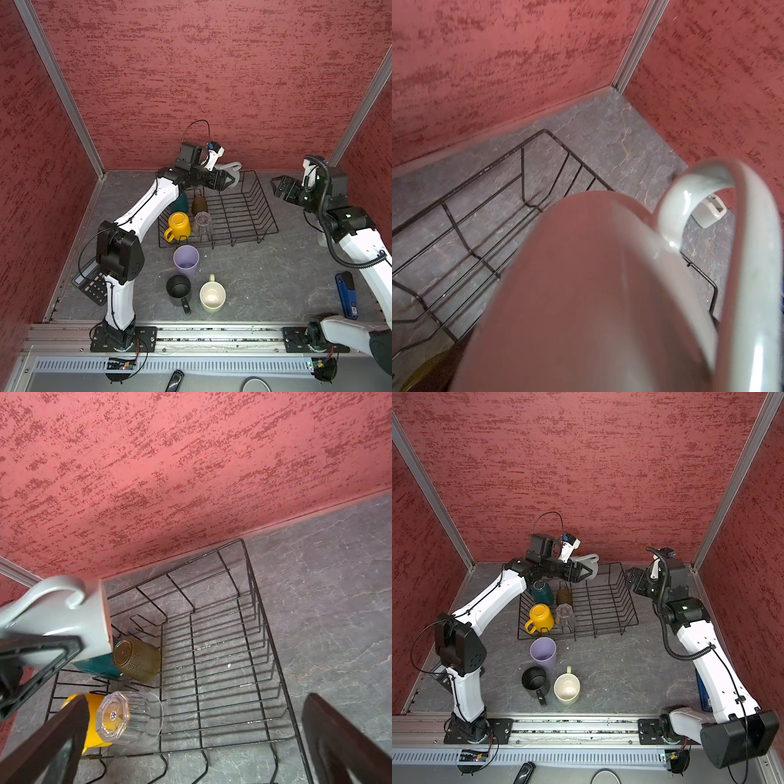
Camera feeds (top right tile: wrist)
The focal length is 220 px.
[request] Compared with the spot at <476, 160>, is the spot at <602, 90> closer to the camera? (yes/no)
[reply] No.
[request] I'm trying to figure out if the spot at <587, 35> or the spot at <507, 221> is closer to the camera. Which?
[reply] The spot at <507, 221>.
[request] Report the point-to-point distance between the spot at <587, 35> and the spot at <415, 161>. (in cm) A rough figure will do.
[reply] 39 cm.
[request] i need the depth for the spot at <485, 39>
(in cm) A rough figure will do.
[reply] 31 cm.
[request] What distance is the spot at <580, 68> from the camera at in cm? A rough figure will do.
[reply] 51 cm.
